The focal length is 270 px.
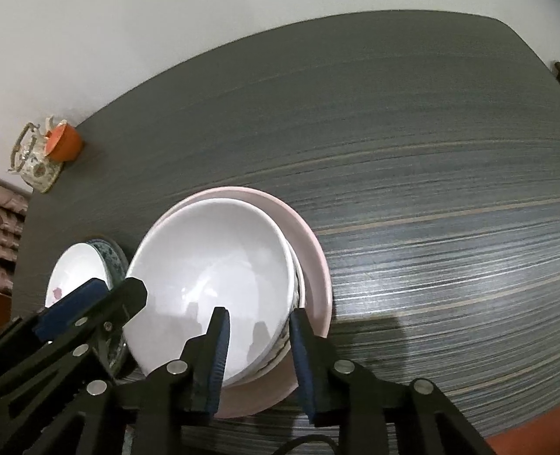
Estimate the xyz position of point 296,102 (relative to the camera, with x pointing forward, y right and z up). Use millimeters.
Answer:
(290, 21, 144)

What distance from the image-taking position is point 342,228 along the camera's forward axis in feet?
0.74

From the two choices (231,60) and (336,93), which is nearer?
(336,93)

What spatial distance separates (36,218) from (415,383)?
66.6cm

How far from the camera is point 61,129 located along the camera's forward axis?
358 millimetres

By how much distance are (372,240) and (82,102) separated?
0.61m

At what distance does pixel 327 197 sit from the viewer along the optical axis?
24.0cm

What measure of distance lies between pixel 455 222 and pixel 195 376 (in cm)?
22.6

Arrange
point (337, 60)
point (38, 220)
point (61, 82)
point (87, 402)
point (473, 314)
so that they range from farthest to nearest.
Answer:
point (38, 220) → point (61, 82) → point (337, 60) → point (473, 314) → point (87, 402)

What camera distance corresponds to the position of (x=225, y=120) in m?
0.31

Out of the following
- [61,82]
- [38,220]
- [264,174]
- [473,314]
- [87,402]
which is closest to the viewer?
[87,402]

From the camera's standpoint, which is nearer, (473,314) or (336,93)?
(473,314)

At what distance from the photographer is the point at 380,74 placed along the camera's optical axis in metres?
0.28

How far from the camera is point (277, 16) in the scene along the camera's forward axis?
34.6cm

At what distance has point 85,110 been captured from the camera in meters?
0.45

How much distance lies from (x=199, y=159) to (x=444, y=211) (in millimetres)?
262

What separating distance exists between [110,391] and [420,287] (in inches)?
8.18

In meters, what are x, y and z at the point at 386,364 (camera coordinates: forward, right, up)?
(0.179, 0.085, -0.103)

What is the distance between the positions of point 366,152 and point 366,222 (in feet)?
0.24

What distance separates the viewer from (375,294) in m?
0.20

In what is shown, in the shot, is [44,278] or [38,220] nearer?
[44,278]

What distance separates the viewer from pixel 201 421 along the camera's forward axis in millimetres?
60

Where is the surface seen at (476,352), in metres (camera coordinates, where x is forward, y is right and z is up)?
(0.160, 0.163, -0.096)
